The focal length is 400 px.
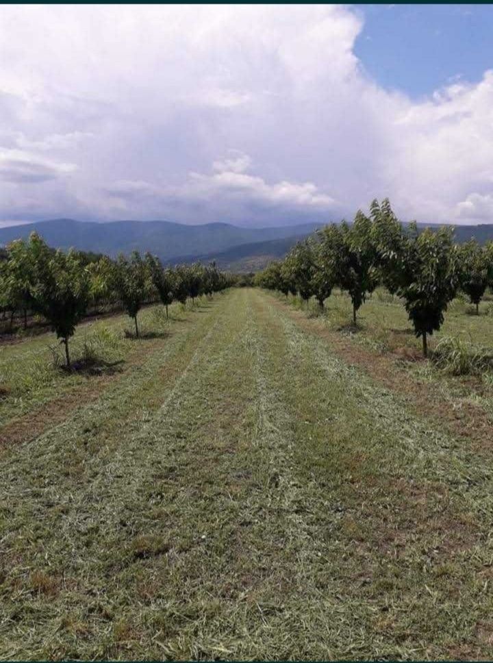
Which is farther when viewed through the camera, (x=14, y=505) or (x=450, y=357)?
(x=450, y=357)

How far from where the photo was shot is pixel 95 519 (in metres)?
5.36

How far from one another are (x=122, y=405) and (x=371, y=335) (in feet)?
41.4

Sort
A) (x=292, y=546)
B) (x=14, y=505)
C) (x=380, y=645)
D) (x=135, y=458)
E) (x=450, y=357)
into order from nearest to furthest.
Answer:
1. (x=380, y=645)
2. (x=292, y=546)
3. (x=14, y=505)
4. (x=135, y=458)
5. (x=450, y=357)

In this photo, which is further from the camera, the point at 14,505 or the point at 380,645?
the point at 14,505

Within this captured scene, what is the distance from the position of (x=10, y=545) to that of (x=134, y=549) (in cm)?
156

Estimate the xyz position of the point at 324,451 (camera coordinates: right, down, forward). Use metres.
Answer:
(1.40, 2.14, 7.15)

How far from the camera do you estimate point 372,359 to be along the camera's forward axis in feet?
47.8

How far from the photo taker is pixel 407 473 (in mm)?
6355

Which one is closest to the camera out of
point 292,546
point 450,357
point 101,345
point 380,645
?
point 380,645

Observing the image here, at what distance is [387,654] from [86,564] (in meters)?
3.21

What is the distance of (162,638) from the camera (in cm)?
362

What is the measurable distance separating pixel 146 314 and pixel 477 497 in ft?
107

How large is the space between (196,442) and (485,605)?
5.10 meters

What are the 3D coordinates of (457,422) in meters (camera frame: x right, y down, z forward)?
(4.40, 1.91, 8.38)

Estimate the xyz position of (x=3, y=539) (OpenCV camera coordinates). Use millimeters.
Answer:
(-3021, 2586, 4992)

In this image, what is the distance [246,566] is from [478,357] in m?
11.4

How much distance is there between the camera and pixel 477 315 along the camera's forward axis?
96.0 ft

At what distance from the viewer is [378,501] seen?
566 cm

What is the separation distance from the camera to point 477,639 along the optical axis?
11.6 ft

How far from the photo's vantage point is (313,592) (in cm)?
407

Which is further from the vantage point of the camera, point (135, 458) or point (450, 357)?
point (450, 357)

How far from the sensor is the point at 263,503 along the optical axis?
5.65 m
